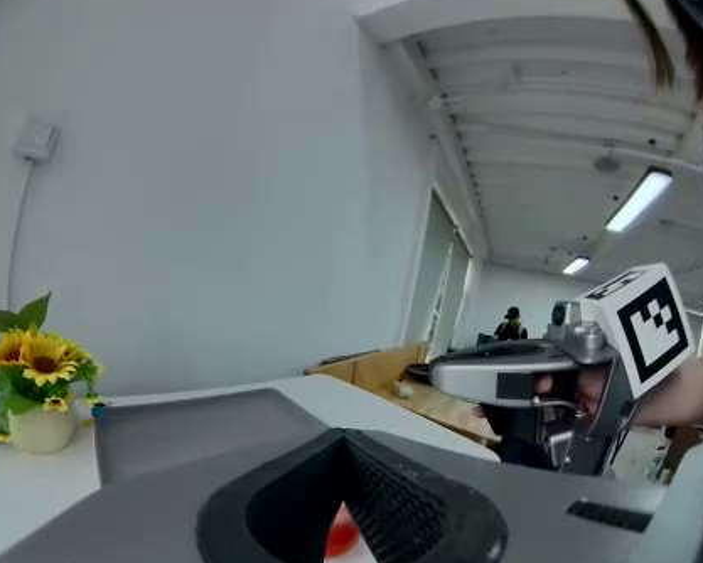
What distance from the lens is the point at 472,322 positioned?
3.911 metres

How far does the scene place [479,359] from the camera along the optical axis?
0.183 m

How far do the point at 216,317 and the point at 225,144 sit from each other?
0.443m

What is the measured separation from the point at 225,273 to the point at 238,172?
0.265m

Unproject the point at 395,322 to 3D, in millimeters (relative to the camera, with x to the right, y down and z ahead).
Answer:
(266, 247, 1505)

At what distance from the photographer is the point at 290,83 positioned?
66.8 cm

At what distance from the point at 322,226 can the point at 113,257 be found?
631 millimetres

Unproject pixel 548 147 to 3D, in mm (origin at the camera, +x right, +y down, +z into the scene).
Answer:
(1321, -931, 1400)

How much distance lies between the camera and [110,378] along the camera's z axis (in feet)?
1.274

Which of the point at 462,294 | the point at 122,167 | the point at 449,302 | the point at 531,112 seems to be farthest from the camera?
the point at 462,294

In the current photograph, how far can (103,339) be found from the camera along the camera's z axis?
0.381m

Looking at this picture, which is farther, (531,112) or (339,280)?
(531,112)

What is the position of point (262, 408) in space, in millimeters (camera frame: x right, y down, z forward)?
(-177, 251, 444)

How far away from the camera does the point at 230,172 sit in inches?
22.87

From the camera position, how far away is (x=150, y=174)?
0.433 m

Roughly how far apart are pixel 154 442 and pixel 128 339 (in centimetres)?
28.5

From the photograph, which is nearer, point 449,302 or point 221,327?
point 221,327

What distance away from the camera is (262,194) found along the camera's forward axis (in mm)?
669

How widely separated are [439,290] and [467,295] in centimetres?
147.3

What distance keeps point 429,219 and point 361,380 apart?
1.533m

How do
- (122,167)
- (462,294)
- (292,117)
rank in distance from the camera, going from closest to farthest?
1. (122,167)
2. (292,117)
3. (462,294)

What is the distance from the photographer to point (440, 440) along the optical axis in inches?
17.52

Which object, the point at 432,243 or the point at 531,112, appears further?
the point at 432,243
